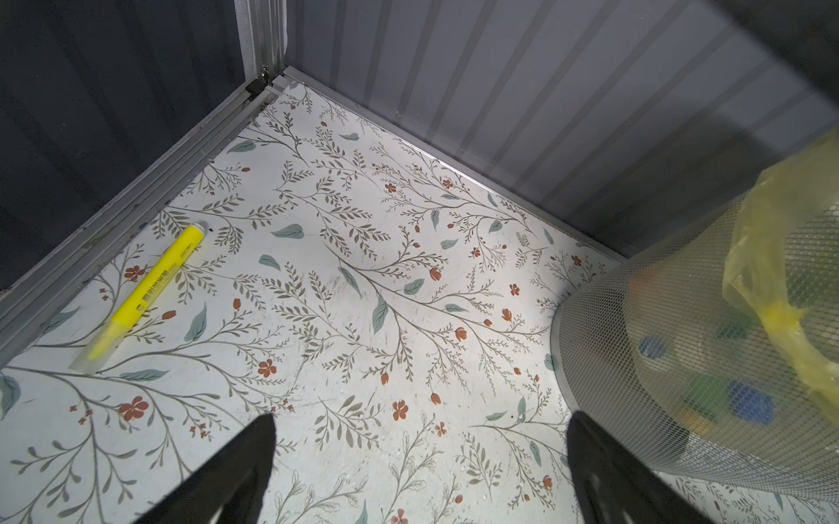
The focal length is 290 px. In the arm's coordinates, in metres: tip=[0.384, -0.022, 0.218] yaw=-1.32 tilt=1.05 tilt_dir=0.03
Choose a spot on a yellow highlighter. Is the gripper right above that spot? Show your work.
Yellow highlighter: pixel (100, 348)
Spot straight below the gripper: (338, 441)
Offset right in the image ~ -0.184 m
Offset up in the image ~ 0.056 m
Image right, in the arm's axes = (cos(yaw), sin(yaw)) = (cos(-1.32), sin(-1.32)) = (0.248, -0.969)
Image up, in the arm's axes = (-sin(yaw), cos(yaw)) = (0.969, 0.248)
Move = offset right * image right + offset up * image up = -0.184 * (0.248, -0.969) + 0.056 * (0.969, 0.248) = (0.009, 0.192) m
Goal = tip + move = (0.384, -0.022) + (0.009, 0.192) = (0.393, 0.170) m
Length of the move = sqrt(0.009**2 + 0.192**2) = 0.192 m
Lined up (within 0.02 m)? 0.192 >= 0.02, so no
